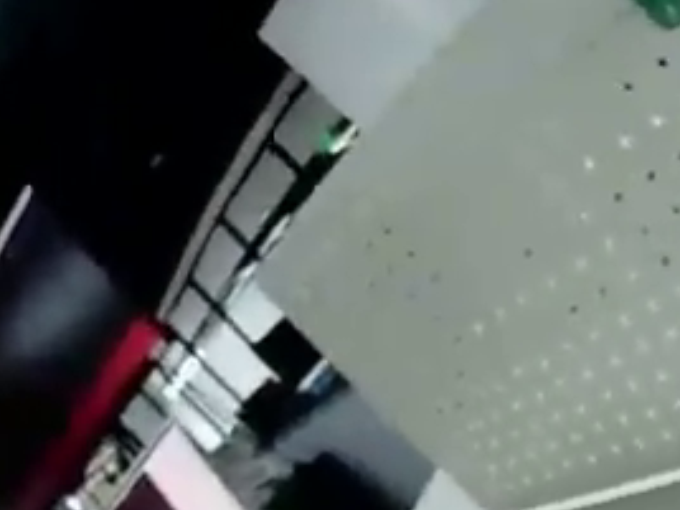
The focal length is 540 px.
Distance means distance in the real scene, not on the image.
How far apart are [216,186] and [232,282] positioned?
3.687 ft

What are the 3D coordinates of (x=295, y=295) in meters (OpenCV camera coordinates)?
(-0.042, 0.038, 0.508)

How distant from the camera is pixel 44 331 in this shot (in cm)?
73.8

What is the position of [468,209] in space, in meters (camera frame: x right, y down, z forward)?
(0.087, -0.034, 0.367)

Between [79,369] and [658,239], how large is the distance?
75.3cm

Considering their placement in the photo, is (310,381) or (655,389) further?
(310,381)

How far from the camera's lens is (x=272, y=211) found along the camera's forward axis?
15.361ft

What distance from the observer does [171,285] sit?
5679 mm

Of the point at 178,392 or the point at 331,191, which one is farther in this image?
the point at 178,392

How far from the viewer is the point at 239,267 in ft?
17.084

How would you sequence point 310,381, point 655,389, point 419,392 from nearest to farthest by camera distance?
1. point 655,389
2. point 419,392
3. point 310,381

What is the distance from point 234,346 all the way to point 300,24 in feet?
12.257

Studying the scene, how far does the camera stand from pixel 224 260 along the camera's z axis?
5.273 meters

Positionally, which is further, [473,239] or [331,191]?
[331,191]

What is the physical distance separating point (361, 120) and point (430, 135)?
2729mm

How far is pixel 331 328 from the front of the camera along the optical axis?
0.503m

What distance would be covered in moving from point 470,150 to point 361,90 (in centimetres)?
271.0

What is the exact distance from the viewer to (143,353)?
713 millimetres

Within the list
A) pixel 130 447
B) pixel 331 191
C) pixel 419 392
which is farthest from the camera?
pixel 130 447

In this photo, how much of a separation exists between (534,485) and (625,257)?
261 mm

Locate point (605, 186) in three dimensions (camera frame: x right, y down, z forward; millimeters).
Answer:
(159, -50, 303)

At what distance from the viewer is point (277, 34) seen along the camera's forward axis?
3033 mm

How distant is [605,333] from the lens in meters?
0.344
